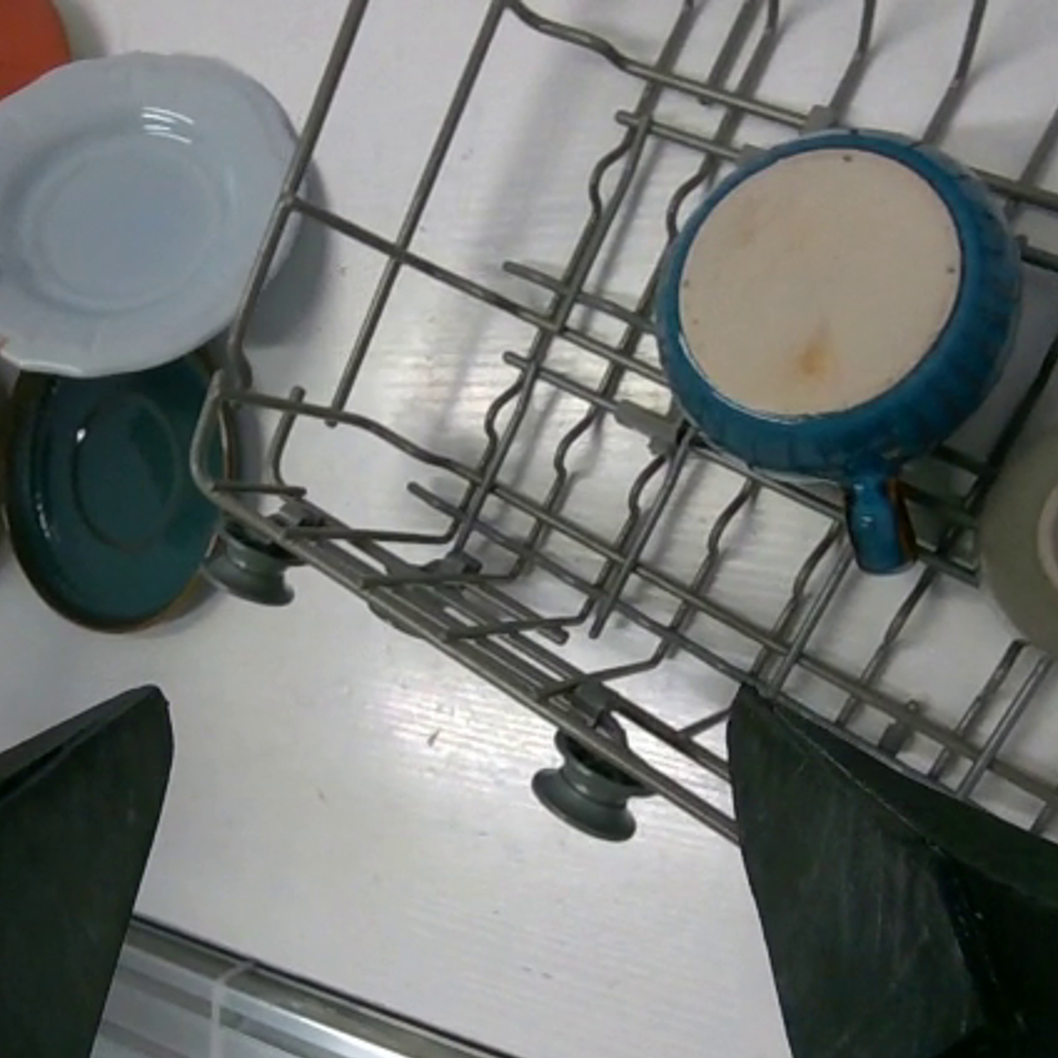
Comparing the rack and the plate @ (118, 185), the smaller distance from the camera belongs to the rack.
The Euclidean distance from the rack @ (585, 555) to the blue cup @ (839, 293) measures thirteen centimetres.
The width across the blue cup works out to eight centimetres.
